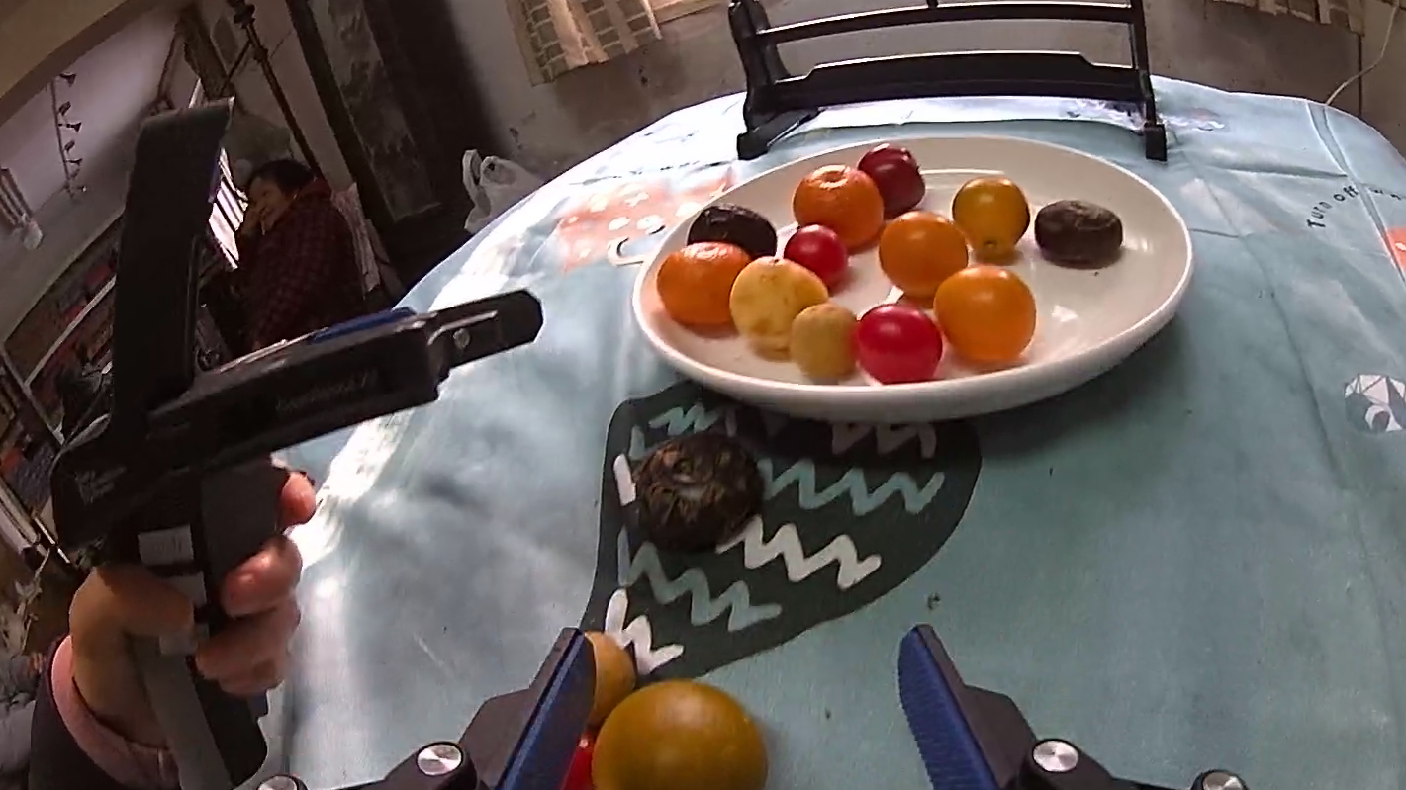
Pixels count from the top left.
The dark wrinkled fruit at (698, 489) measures 4 cm across.
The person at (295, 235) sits 137 cm from the camera.
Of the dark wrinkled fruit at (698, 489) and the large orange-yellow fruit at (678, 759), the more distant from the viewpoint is the dark wrinkled fruit.
